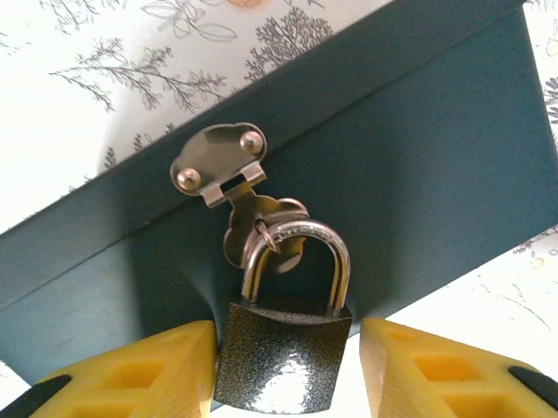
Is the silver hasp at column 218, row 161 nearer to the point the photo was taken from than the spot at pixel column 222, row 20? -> yep
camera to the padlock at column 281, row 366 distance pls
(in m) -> 0.081 m
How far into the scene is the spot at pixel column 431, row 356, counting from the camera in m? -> 0.071 m
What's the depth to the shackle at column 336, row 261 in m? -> 0.085 m
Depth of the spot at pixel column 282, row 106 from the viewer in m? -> 0.076 m
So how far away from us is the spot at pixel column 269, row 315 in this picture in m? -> 0.079 m
